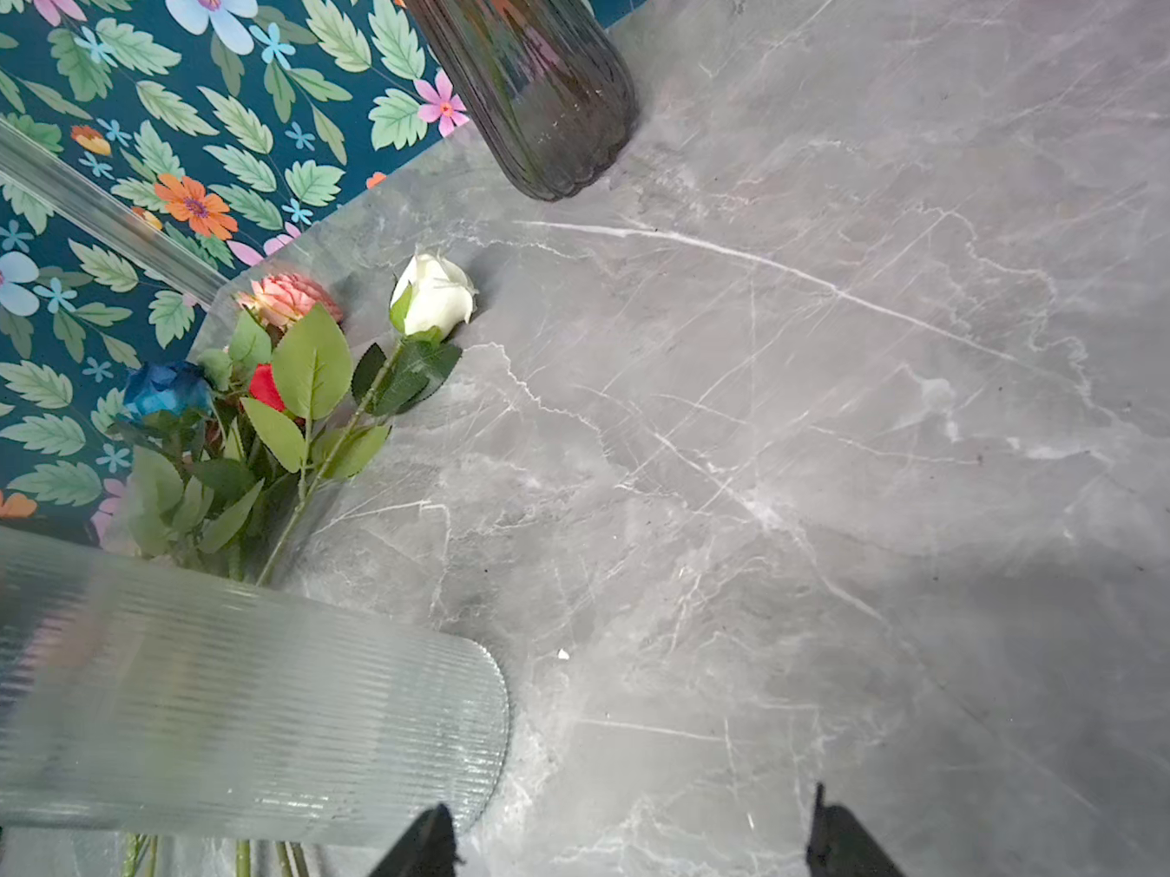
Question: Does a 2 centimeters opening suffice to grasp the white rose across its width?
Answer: No

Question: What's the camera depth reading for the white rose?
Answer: 37.9 centimeters

